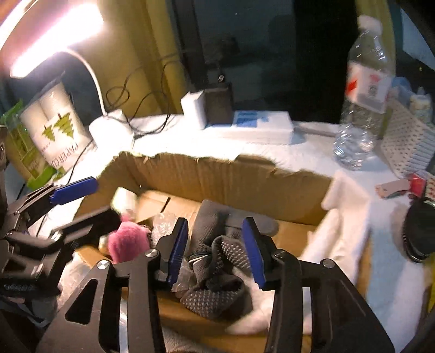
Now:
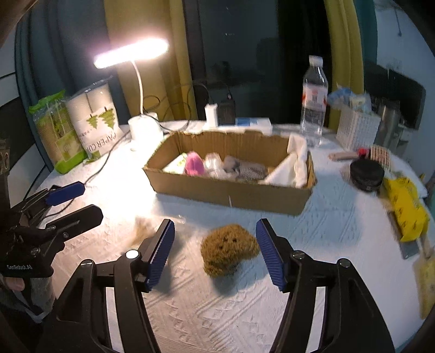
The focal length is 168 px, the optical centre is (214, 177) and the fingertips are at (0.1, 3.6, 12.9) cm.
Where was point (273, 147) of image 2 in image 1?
[295, 192]
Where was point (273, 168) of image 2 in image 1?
[293, 229]
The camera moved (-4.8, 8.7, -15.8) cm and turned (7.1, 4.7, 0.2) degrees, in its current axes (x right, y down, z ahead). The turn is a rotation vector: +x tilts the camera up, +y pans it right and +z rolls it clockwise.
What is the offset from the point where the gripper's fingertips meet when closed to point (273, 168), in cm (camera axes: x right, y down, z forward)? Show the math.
In image 1: (293, 229)
Lens distortion: significant, but it mostly cancels in the depth
Without the rotation = (293, 229) rotated by (-7.1, -4.7, -0.2) degrees = (280, 250)
Shift in y = 250 - 168 = 82 px
Pixels from centre = 250 - 177 = 73 px
Depth = (focal length × move down - pixels from centre × move ahead) / shift = (168 × 8.7 - 73 × (-15.8)) / 82 = (1461.6 - (-1153.4)) / 82 = 2615 / 82 = 31.9 cm
Right of the camera ≈ 11.7 cm
Down from the camera ≈ -1.9 cm
Offset = (right, down, depth) - fingertips = (11.7, -1.9, 31.9) - (0.1, 3.6, 12.9) = (11.6, -5.5, 19.0) cm
Is that point where the fingertips would close? no
